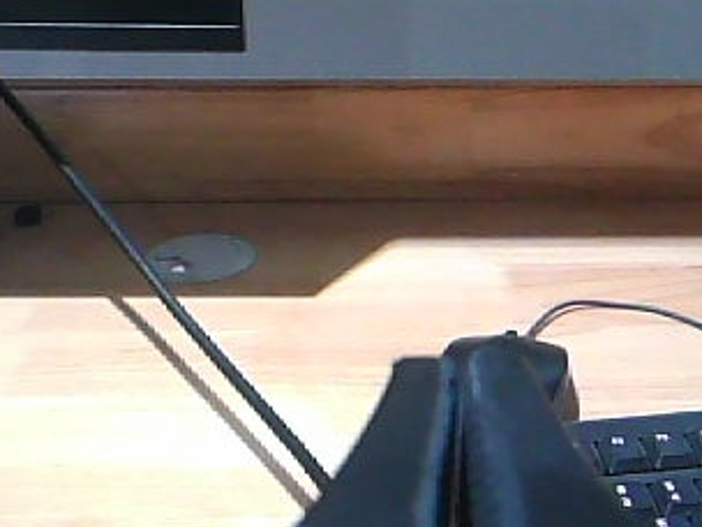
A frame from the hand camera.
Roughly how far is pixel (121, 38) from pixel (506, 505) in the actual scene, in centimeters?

approximately 49.4 cm

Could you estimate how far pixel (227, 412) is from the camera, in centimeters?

approximately 55.1 cm

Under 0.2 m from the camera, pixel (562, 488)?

yes

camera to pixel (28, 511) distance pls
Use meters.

approximately 0.491 m

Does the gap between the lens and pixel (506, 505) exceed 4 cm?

yes

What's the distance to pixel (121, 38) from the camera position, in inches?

approximately 21.7 in

